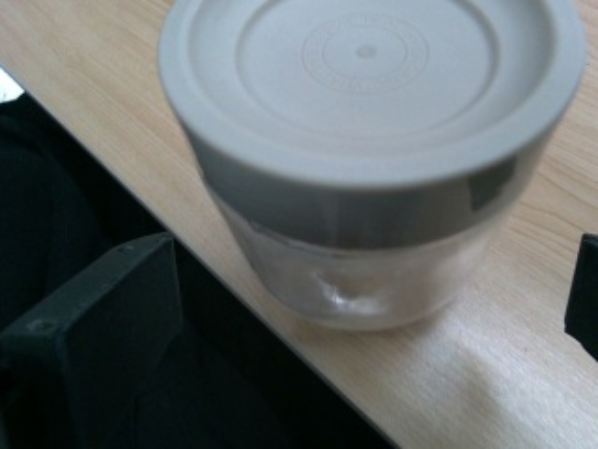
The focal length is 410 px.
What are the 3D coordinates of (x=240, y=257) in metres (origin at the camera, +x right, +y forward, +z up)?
(-0.021, 0.152, -0.012)

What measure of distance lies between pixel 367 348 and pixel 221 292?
0.189ft

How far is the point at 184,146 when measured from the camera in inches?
7.18

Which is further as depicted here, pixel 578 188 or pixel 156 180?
pixel 156 180

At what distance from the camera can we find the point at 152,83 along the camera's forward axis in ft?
0.678

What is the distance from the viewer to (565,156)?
0.513ft

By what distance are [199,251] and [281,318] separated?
41mm

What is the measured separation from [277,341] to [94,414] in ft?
0.262

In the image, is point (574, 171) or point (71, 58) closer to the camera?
point (574, 171)

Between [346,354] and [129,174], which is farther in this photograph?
[129,174]

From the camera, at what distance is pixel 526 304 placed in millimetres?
129

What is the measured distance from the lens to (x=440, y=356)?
4.89 inches

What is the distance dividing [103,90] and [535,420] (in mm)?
226

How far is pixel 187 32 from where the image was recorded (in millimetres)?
81

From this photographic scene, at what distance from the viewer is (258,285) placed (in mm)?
144

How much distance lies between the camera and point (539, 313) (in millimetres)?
127

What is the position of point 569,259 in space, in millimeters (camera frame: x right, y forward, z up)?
(95, 135, -12)
